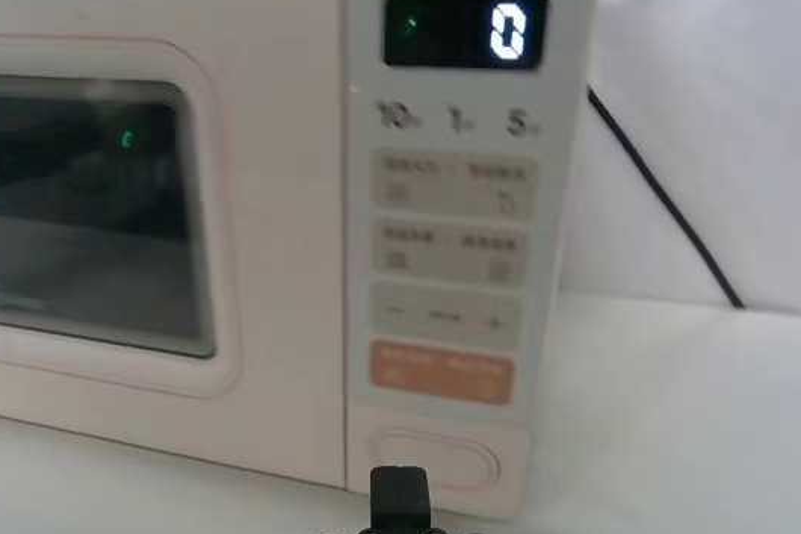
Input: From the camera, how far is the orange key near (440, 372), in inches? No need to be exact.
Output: around 10 in
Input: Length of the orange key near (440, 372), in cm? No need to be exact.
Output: around 6 cm
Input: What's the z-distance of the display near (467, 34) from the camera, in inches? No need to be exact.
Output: around 7 in
